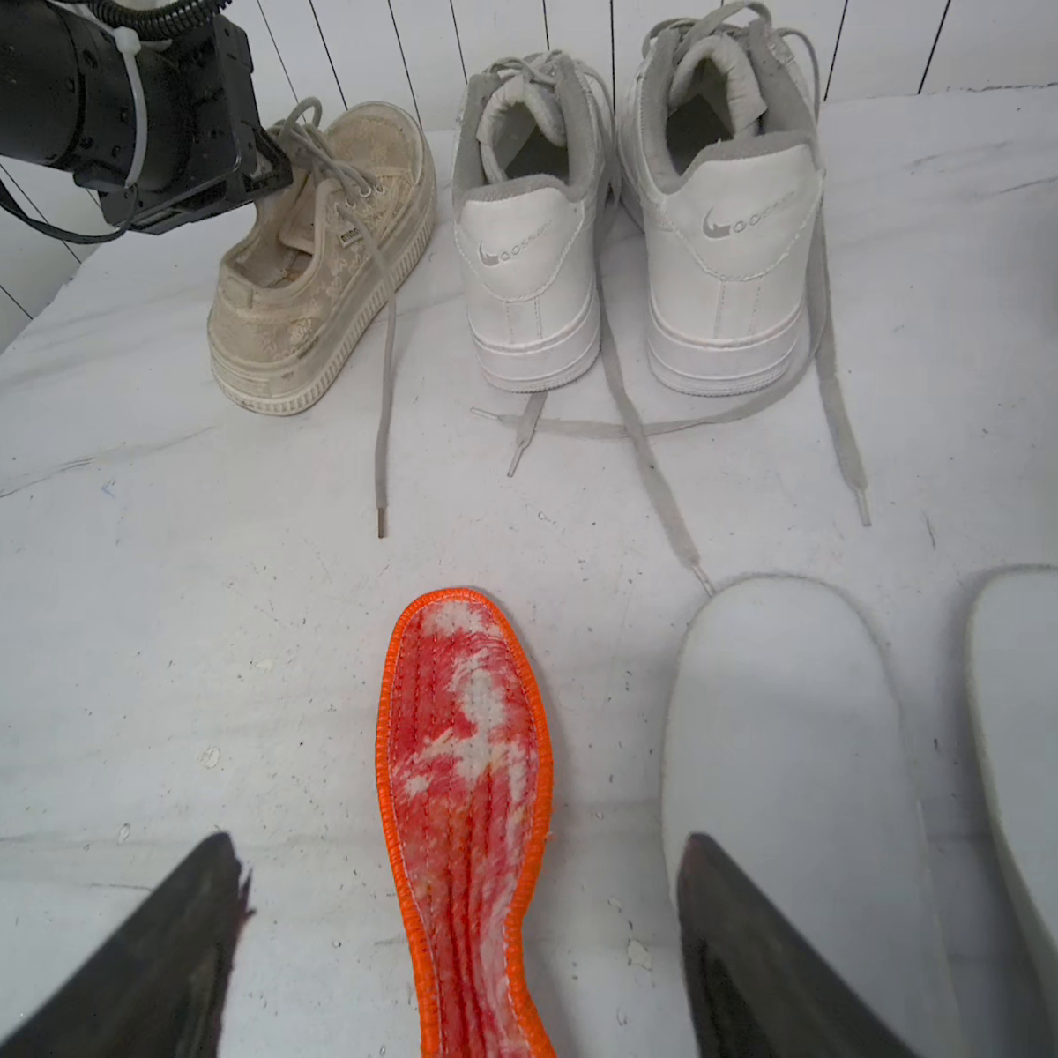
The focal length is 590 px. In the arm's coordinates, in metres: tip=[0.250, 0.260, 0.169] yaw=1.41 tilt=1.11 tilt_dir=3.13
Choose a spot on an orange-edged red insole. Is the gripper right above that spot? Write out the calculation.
Orange-edged red insole: at (463, 807)
Where the gripper would land: (579, 935)
Error right in the picture ≈ -0.040 m
Error up in the picture ≈ 0.039 m
Picture right, in the arm's axes = (cos(yaw), sin(yaw)) = (cos(1.41), sin(1.41)) = (0.160, 0.987)
Picture up, in the arm's axes = (-sin(yaw), cos(yaw)) = (-0.987, 0.160)
Move = error right * picture right + error up * picture up = -0.040 * (0.160, 0.987) + 0.039 * (-0.987, 0.160) = (-0.045, -0.033) m
New position = tip + move = (0.250, 0.260) + (-0.045, -0.033) = (0.205, 0.227) m
Distance to move = sqrt((-0.045)^2 + (-0.033)^2) = 0.056 m
Lined up (within 0.02 m)? 0.056 >= 0.02, so no
